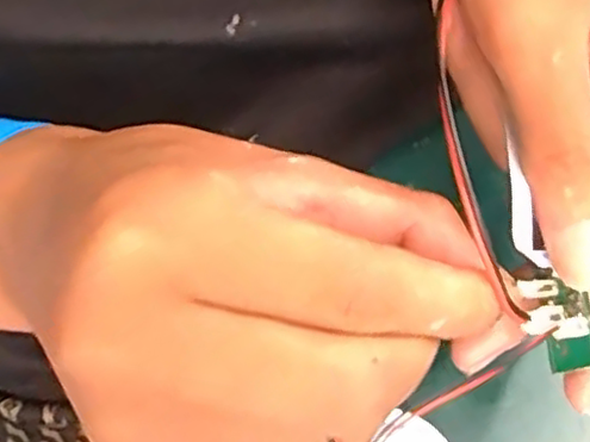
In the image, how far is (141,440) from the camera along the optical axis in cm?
16.2

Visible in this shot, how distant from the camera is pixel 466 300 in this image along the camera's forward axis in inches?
6.34

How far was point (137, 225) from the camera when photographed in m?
0.146

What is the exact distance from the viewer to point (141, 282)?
0.479 feet

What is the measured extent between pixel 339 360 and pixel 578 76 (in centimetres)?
8.2

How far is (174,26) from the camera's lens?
256mm

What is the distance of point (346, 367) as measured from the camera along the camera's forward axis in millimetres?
146

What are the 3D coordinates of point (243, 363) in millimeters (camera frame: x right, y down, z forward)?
(-8, 26, 145)

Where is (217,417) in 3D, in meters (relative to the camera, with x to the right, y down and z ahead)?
(-0.013, 0.037, 0.153)

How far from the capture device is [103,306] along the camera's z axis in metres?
0.149

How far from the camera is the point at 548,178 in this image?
0.162 m

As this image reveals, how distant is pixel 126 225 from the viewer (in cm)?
14.6

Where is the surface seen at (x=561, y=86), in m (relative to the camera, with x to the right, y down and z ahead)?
(0.060, -0.030, 0.160)
